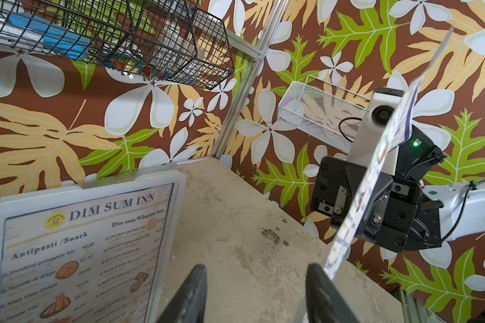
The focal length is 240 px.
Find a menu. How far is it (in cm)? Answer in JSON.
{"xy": [81, 252], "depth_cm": 20.8}
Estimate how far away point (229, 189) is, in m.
0.741
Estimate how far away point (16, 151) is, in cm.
39.2
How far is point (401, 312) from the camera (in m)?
0.618
